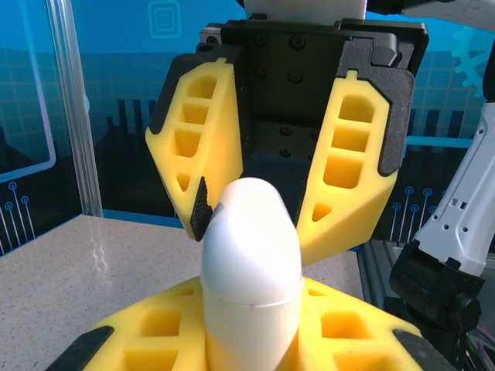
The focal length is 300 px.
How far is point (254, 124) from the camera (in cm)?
15.5
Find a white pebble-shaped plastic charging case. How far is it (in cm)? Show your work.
Pixel: (251, 263)
Endpoints: (200, 274), (302, 274)
Size in pixels = 302 - 200 = 102 px
Actual size ~ 2.0 cm
Depth = focal length * actual size / size in pixels = 300 * 2.0 / 102 = 5.9 cm
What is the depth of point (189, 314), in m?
0.067
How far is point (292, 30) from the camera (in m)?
0.117
